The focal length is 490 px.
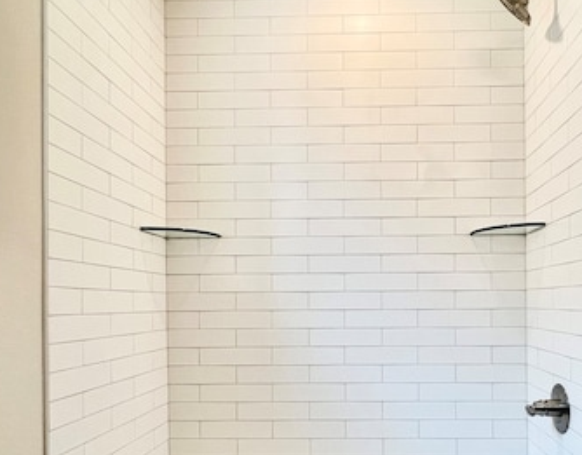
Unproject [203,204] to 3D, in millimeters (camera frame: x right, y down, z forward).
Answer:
(-356, -75, 2163)

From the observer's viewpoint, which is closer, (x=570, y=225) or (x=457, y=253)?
(x=570, y=225)

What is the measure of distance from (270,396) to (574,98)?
1.56 metres

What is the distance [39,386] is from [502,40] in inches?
81.6

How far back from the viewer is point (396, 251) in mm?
2004

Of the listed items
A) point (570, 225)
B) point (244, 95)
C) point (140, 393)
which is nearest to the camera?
point (570, 225)

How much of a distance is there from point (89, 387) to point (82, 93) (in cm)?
90

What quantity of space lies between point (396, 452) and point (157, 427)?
3.21 feet

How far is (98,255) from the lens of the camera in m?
1.66

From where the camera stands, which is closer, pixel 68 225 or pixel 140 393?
pixel 68 225

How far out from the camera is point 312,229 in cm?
207

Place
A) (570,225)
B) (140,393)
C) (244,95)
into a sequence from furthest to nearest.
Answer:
(244,95), (140,393), (570,225)

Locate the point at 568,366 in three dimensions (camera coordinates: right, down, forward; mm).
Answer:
(916, 457, 1448)

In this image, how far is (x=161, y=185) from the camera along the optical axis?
2161mm

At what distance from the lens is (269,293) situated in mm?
2057

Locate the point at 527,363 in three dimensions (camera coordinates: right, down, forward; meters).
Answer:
(0.97, 0.56, 1.83)

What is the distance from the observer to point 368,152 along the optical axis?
2.08 meters

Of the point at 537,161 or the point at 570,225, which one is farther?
the point at 537,161

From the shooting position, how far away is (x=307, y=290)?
204 cm

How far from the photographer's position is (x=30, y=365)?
1.31 m

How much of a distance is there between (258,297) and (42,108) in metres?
0.99

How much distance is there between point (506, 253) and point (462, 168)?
15.6 inches

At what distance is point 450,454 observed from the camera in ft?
5.99
